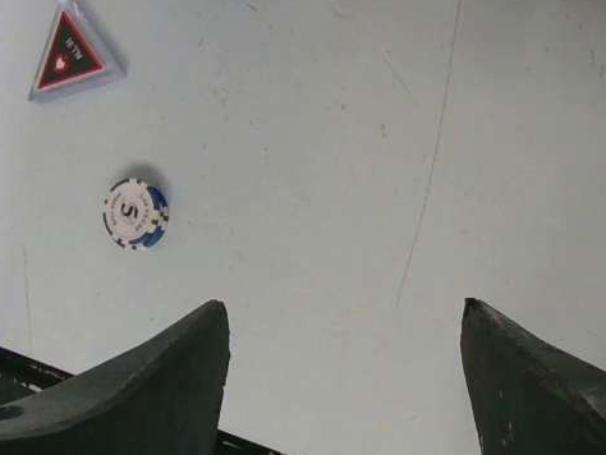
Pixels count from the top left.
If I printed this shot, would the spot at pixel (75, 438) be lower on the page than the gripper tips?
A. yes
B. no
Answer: A
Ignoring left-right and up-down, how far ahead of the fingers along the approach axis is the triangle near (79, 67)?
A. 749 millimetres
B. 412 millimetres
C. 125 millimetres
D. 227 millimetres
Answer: D
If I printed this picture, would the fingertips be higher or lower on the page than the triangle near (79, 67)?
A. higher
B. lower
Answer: B
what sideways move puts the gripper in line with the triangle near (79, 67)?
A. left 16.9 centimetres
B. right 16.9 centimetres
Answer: A
